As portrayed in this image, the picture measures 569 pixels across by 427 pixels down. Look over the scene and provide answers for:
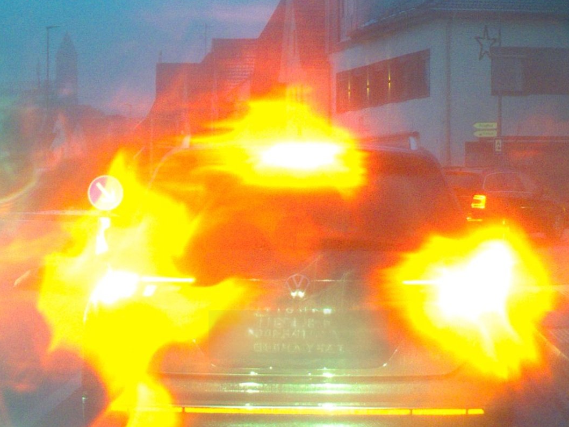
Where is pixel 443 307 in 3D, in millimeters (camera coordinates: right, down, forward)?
(616, 361, 7161)

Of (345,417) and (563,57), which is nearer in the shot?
(345,417)

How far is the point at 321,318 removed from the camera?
7.13 metres

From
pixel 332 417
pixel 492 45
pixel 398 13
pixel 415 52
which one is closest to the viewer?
pixel 332 417

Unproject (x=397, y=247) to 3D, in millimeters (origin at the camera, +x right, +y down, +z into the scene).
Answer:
(435, 127, 7075)

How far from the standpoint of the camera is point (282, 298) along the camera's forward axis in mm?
7111

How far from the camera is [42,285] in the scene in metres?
22.2

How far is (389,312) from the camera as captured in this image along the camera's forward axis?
7080 millimetres

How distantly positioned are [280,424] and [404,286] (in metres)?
0.72

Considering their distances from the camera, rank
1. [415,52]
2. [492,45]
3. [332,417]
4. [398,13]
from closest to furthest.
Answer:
[332,417] → [492,45] → [415,52] → [398,13]

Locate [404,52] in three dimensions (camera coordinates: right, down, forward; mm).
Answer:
(4617, -6155, 70956)

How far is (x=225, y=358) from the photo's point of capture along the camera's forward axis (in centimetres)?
711

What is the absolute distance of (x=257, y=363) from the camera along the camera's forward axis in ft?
23.3

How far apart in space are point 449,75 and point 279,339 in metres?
59.6

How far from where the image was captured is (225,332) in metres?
7.10

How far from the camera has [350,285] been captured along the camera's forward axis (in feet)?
23.2

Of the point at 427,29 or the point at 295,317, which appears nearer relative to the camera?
the point at 295,317

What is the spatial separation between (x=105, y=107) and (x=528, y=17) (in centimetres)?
4552

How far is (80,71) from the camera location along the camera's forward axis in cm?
2232

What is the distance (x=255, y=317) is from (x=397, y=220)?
26.0 inches

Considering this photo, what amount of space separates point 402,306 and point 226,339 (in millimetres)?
689

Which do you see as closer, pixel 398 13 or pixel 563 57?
pixel 563 57

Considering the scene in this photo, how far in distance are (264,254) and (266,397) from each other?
55 cm
